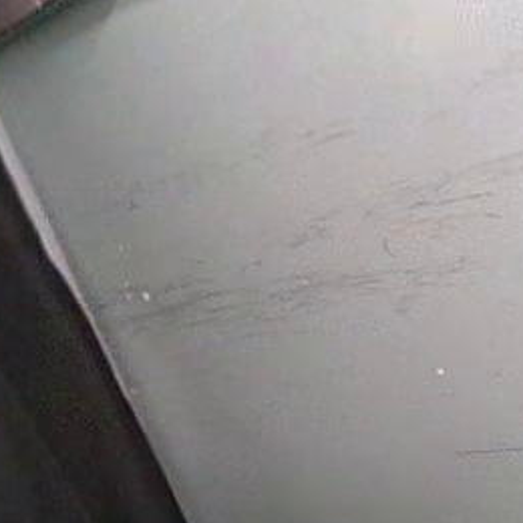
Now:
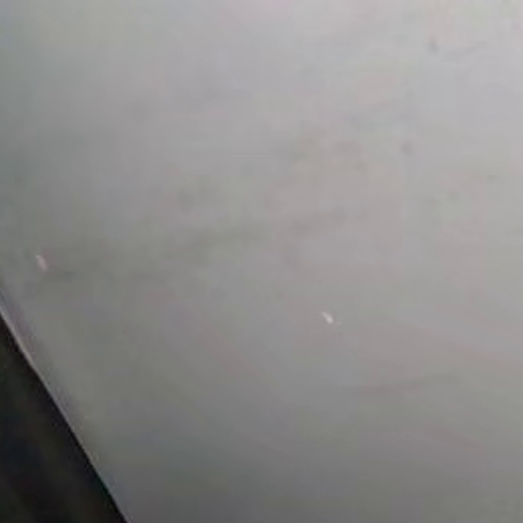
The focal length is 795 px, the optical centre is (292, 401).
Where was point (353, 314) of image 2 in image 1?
[468, 370]
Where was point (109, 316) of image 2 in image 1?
[210, 355]
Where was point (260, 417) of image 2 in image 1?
[358, 470]
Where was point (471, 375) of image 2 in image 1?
out of view
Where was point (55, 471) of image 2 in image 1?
[140, 508]
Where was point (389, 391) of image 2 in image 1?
[501, 454]
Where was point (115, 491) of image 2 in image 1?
out of view
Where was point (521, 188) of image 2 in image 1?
out of view
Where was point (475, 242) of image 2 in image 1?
out of view
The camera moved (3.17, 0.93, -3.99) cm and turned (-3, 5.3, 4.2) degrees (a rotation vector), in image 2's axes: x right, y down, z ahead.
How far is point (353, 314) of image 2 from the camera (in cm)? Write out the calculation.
Match in image 1: (468, 370)
Lens distortion: small
Corrected for the turn = (468, 370) rotated by (3, -5.3, -4.2) degrees = (389, 319)
Parallax in x = 389 − 353 = 36 px
Pixels from centre = 389 − 292 = 97 px
Depth = (focal length × move right − pixels from centre × move ahead) ÷ parallax = (795 × 3.17 − 97 × (-3.99)) ÷ 36 = (2520.15 − (-387.03)) ÷ 36 = 2907.18 ÷ 36 = 80.8 cm
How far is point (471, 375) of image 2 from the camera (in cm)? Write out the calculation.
Match in image 1: out of view, so can't triangulate
Depth ≈ 78.8 cm
